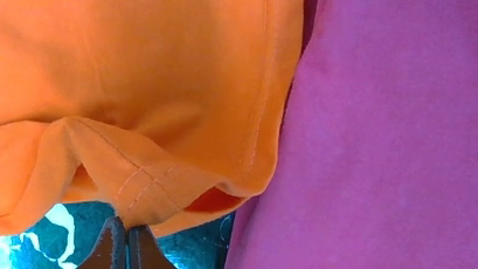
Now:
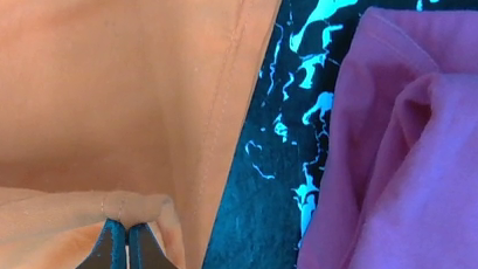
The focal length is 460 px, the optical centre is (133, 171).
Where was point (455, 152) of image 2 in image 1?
out of view
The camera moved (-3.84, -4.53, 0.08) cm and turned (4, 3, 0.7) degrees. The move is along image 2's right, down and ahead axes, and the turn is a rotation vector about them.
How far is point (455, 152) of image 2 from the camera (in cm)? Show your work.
Same point in image 1: out of view, so can't triangulate
Estimated depth ~ 15.3 cm
